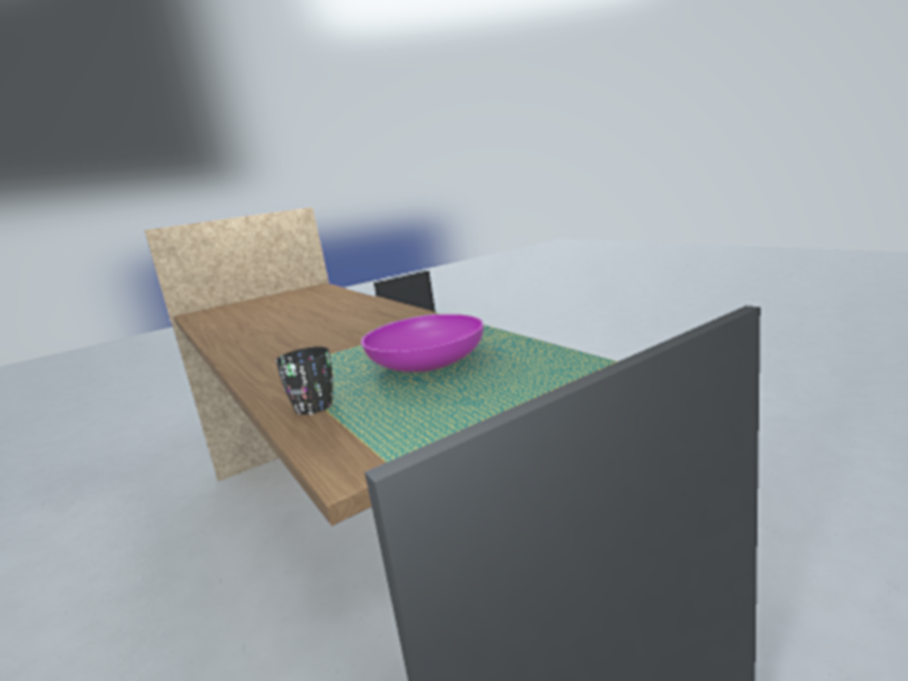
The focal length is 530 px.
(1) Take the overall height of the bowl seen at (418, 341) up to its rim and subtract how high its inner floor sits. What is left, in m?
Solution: 0.062
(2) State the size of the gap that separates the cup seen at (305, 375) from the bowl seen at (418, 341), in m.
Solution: 0.075
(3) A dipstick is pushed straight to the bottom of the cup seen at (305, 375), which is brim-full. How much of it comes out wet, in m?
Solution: 0.089
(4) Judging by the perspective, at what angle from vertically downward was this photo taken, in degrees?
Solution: 73
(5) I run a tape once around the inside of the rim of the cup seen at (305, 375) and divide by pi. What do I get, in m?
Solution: 0.081
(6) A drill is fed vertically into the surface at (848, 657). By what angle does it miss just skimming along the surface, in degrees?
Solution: 90
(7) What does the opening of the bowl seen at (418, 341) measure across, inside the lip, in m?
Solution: 0.224
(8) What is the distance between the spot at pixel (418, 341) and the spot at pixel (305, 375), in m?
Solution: 0.310
